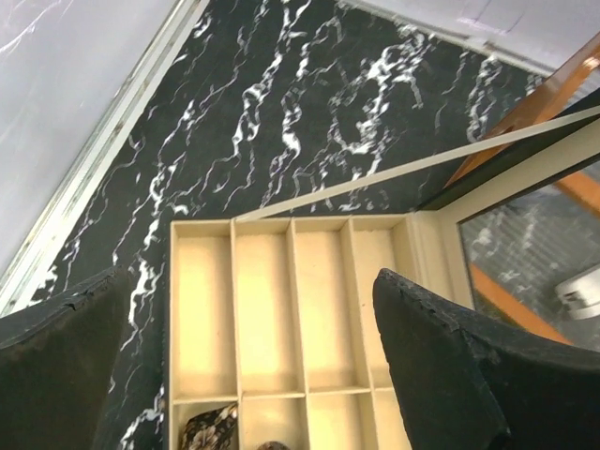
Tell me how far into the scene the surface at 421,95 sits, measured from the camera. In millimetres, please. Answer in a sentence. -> From the look of it, the surface at 421,95 is 527 mm from the camera.
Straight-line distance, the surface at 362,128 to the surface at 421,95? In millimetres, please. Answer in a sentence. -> As the crow flies, the surface at 362,128 to the surface at 421,95 is 94 mm.
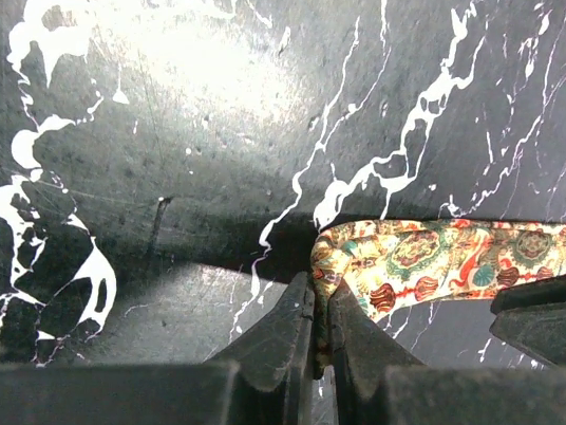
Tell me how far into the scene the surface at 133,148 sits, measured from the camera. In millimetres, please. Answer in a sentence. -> From the look of it, the surface at 133,148 is 142 mm from the camera.
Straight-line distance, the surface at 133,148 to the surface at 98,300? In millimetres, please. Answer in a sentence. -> As the crow flies, the surface at 133,148 to the surface at 98,300 is 49 mm.
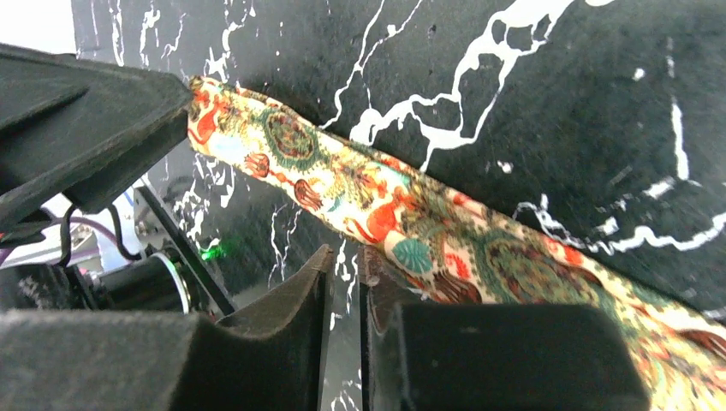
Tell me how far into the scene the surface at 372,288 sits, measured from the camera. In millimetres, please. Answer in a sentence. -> From the look of it, the surface at 372,288 is 97 mm from the camera.
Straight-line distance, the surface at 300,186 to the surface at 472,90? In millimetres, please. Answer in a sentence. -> As the crow flies, the surface at 300,186 to the surface at 472,90 is 81 mm.
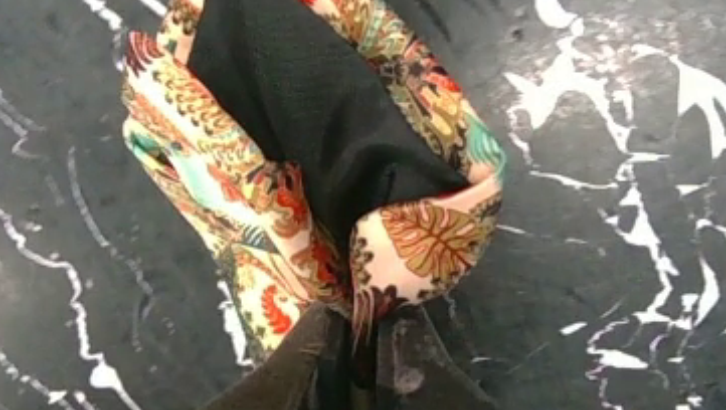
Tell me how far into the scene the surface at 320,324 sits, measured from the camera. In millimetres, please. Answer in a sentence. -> From the look of it, the surface at 320,324 is 127 mm from the camera.
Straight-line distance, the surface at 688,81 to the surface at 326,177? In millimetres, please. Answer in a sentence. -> As the crow flies, the surface at 688,81 to the surface at 326,177 is 105 mm.
